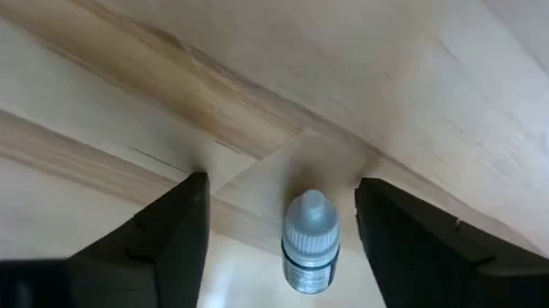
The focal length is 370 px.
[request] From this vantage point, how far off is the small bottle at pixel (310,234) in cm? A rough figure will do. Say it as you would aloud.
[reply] ten centimetres
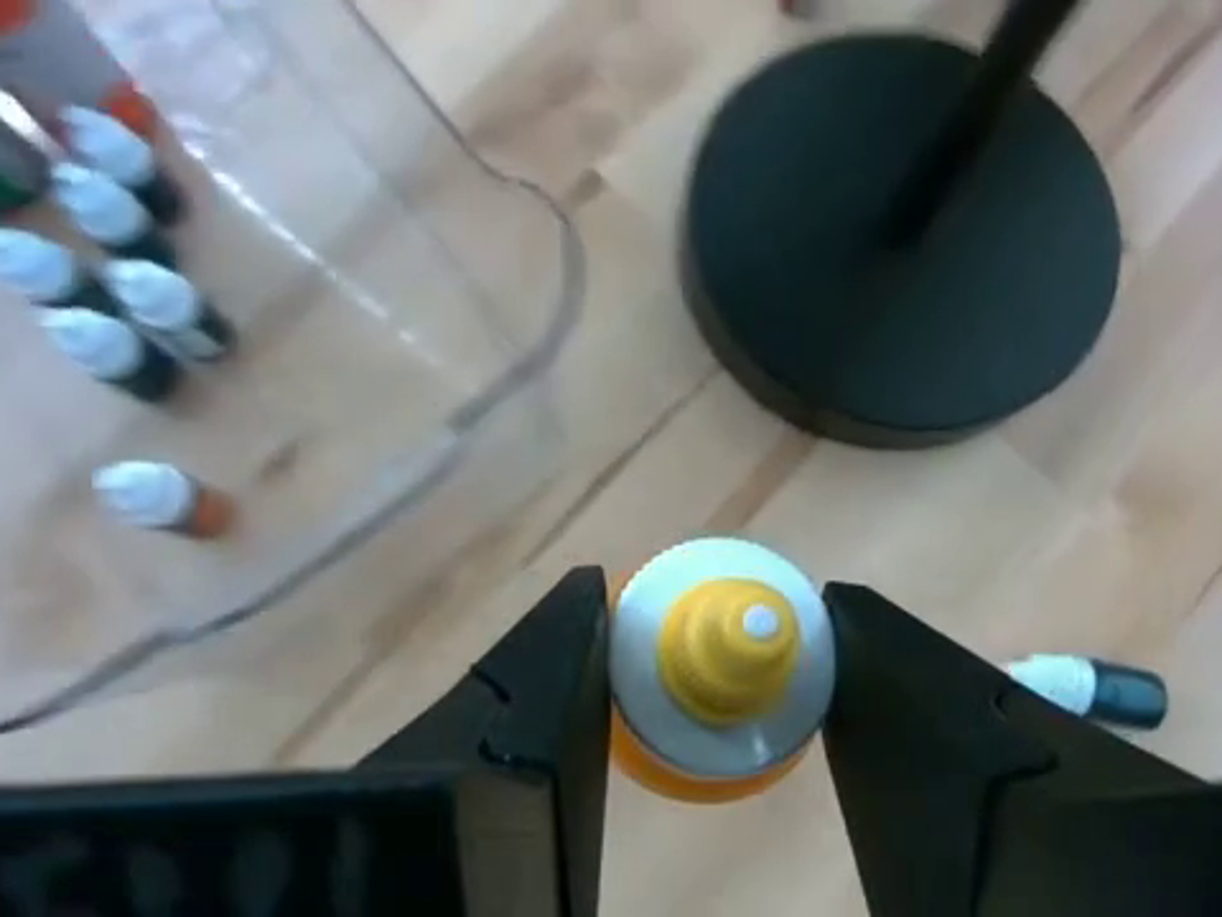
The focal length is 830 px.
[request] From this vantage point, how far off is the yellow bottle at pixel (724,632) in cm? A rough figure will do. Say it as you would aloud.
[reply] nine centimetres
